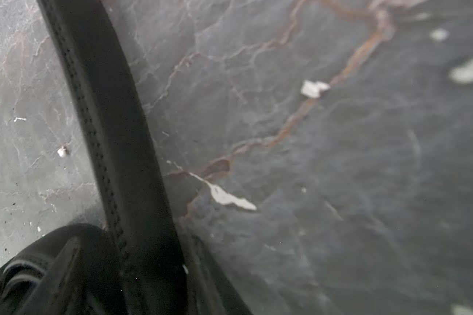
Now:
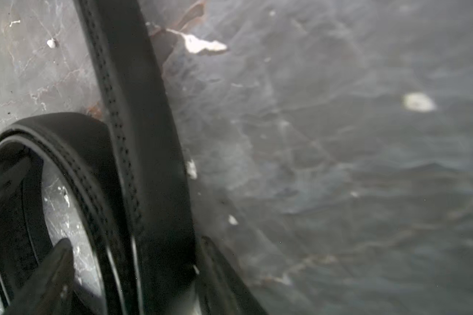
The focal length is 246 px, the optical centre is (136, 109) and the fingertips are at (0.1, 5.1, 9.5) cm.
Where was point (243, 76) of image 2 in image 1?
[276, 241]
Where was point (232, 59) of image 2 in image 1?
[263, 222]
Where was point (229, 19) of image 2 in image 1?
[258, 183]
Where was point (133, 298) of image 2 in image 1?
out of view
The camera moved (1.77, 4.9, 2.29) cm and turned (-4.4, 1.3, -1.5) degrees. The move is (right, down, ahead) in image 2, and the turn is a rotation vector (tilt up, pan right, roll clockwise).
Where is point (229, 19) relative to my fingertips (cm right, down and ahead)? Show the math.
In image 1: (258, 183)
Lens distortion: small, but non-square pixels can throw off triangulation
Estimated depth ≈ 7.8 cm
Right of the camera = (x − centre x) × depth / focal length = (229 − 136) × 7.8 / 246 = 2.9 cm
Down from the camera = (y − centre y) × depth / focal length = (19 − 109) × 7.8 / 246 = -2.9 cm
Offset = (right, down, depth) − fingertips = (2.9, -2.9, 7.8) − (0.1, 5.1, 9.5) = (2.8, -8.0, -1.7) cm
Is that point where the fingertips would close? no
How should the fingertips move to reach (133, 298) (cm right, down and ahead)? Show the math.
In image 1: out of view, so can't triangulate
Estimated depth ≈ 8.2 cm
Right of the camera ≈ -0.1 cm
Down from the camera ≈ 5.9 cm
Offset = (right, down, depth) − fingertips = (-0.1, 5.9, 8.2) − (0.1, 5.1, 9.5) = (-0.2, 0.8, -1.3) cm
Is that point where the fingertips would close? yes
